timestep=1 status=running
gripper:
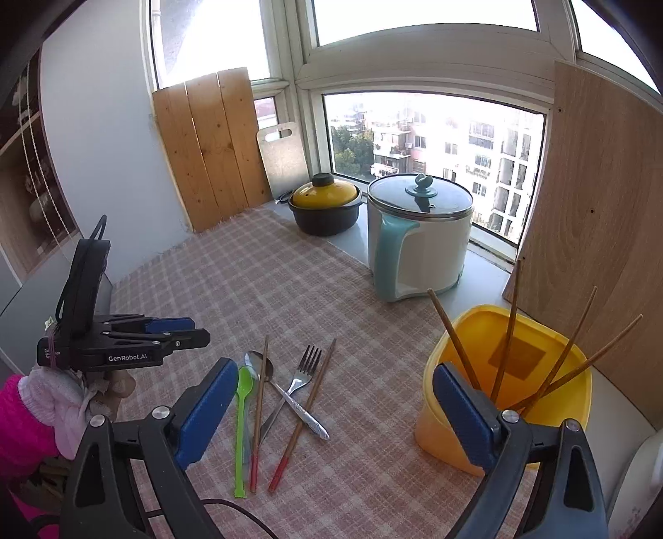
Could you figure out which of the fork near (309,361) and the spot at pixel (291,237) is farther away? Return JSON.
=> {"estimate": "spot at pixel (291,237)"}
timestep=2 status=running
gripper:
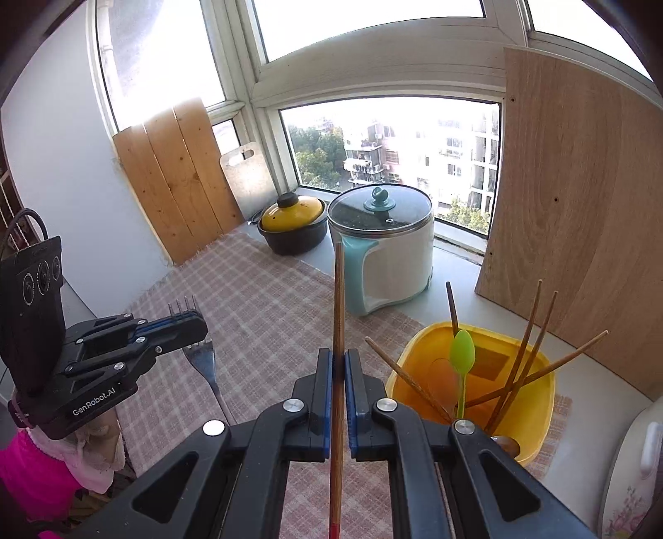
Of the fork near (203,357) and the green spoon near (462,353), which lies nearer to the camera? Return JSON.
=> {"estimate": "fork"}
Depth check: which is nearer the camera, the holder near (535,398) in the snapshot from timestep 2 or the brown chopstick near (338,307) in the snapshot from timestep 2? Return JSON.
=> {"estimate": "brown chopstick"}
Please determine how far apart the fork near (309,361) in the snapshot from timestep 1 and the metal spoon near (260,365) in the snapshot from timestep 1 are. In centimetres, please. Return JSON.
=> {"estimate_cm": 6.8}
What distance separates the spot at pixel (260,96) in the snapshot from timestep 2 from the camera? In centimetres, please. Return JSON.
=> {"estimate_cm": 56.4}
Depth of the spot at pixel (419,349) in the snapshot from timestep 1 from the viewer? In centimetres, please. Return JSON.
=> {"estimate_cm": 32.6}
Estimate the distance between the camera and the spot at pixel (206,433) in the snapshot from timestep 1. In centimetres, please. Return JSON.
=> {"estimate_cm": 7.4}
